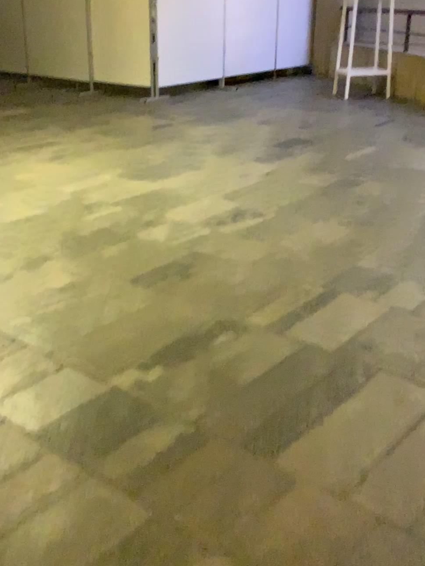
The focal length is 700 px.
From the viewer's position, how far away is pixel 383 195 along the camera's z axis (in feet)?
12.9

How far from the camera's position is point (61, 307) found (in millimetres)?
2502

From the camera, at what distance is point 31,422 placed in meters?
1.85

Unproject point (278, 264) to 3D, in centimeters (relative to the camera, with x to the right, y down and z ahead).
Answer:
(28, -8, 294)

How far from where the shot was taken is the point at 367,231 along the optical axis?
11.0 ft

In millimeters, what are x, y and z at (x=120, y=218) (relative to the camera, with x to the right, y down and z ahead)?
(-458, -323, 3456)

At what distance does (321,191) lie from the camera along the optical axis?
13.0 ft

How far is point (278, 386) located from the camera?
6.72ft

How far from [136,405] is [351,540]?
698mm

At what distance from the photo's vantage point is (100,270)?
111 inches

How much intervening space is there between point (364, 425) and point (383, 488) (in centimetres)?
25

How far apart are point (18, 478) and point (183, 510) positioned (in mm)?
401

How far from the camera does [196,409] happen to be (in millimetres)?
1928

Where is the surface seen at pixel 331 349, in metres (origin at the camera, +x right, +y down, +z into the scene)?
(0.38, 0.21, 2.27)

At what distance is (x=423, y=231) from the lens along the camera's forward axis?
132 inches

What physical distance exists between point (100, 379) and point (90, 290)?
645mm
